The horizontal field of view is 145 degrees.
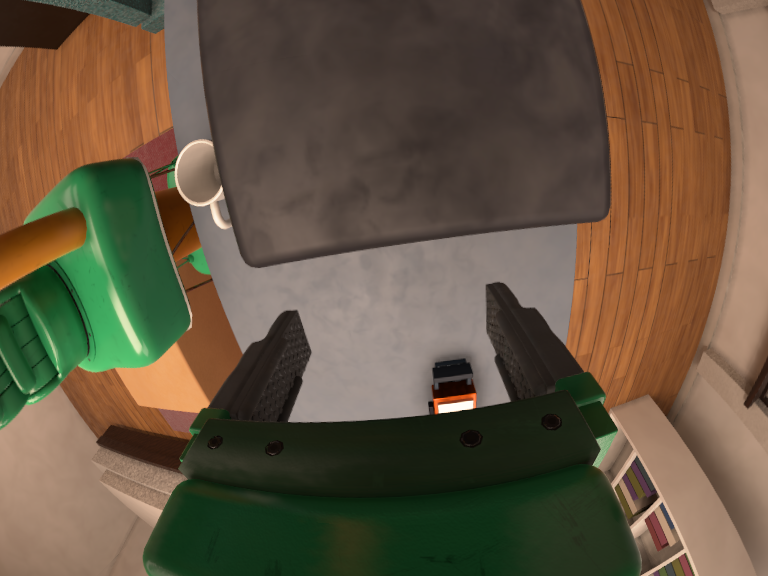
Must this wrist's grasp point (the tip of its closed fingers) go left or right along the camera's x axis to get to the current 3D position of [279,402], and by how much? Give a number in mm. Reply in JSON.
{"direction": "left", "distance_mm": 48}

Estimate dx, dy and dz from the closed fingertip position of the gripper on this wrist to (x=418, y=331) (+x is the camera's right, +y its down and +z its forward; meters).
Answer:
(0.046, 0.047, 0.287)

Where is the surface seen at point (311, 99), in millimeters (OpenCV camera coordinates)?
(-47, -121, 165)

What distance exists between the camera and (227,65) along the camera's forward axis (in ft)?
0.50

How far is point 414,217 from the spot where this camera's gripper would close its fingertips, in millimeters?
77

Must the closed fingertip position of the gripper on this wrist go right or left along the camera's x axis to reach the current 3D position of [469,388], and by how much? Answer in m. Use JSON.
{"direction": "right", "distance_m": 0.127}

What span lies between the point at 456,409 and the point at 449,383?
4.5 centimetres

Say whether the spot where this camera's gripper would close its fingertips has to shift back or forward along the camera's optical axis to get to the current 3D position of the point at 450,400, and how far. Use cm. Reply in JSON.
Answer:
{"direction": "forward", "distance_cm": 28.0}

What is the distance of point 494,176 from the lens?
18.0 centimetres

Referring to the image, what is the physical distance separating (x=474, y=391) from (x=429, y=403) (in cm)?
7.1

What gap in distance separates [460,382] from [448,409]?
49 mm

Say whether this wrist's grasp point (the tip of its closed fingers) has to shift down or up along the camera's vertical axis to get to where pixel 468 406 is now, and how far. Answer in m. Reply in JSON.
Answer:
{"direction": "down", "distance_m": 0.164}

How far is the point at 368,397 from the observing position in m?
0.50

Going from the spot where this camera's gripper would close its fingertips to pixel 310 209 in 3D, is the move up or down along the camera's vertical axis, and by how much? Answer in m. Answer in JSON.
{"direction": "up", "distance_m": 0.070}

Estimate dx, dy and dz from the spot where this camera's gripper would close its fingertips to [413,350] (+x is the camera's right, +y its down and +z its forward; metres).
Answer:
(0.040, 0.078, 0.301)

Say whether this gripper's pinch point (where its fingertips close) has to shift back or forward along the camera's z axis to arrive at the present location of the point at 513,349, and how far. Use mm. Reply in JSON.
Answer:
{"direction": "back", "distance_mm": 56}

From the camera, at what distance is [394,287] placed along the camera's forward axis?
0.41 m

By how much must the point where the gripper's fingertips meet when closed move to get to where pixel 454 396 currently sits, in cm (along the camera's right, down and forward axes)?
(10.2, 14.7, 27.7)

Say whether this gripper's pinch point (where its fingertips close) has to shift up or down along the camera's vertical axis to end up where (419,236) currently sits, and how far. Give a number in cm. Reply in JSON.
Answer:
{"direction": "up", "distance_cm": 5.2}

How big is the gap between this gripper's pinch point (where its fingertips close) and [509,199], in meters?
0.12
